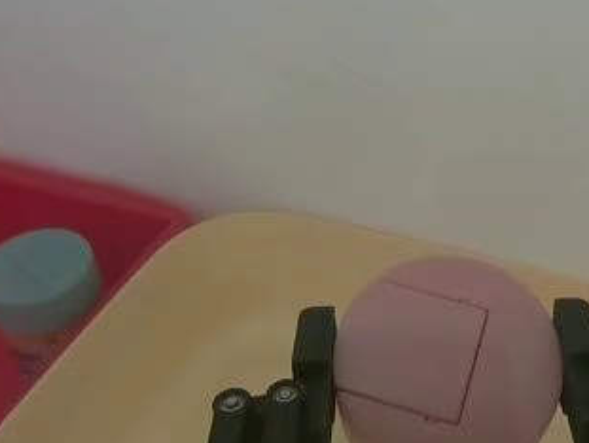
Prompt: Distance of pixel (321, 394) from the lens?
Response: 15.7 centimetres.

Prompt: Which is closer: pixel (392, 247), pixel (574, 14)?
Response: Pixel (574, 14).

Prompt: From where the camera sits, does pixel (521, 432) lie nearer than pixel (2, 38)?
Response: Yes.

